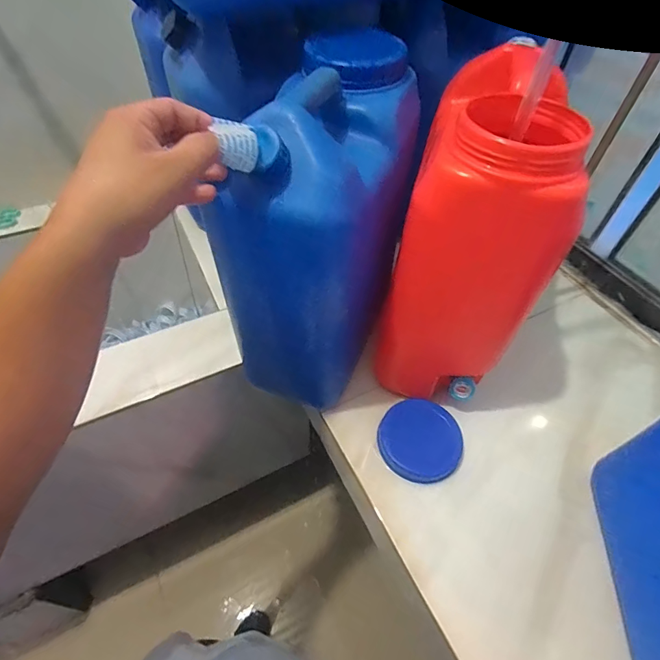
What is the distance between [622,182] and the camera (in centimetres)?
69.7

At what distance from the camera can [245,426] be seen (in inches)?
32.97

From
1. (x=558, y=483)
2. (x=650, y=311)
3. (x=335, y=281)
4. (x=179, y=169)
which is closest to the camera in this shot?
(x=179, y=169)

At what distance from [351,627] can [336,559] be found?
7.42 inches

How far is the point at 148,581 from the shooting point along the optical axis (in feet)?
3.993

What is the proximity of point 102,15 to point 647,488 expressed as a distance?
1300 millimetres

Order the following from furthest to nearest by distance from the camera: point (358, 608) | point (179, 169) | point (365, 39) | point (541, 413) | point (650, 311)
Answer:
1. point (358, 608)
2. point (650, 311)
3. point (541, 413)
4. point (365, 39)
5. point (179, 169)

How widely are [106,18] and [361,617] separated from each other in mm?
1727

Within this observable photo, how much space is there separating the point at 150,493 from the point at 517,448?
74.9 centimetres

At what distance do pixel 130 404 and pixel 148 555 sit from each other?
0.868 m

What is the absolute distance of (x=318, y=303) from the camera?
0.427 m

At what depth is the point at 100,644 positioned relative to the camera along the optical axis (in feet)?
3.744

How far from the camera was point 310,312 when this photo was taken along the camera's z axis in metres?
0.442

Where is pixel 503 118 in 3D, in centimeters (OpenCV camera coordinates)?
(15.9, -19.4, 36.6)

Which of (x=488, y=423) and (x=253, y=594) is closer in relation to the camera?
(x=488, y=423)

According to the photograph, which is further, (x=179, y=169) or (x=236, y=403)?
(x=236, y=403)

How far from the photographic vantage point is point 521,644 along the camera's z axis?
45.1 cm

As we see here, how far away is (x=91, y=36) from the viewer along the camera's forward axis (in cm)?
90.5

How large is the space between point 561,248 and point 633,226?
0.457 m

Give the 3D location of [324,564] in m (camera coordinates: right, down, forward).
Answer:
(-0.018, 0.780, 1.328)

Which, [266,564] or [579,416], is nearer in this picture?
[579,416]

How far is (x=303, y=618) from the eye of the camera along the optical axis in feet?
4.173

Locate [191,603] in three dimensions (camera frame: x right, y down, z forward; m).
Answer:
(-0.437, 0.860, 1.252)
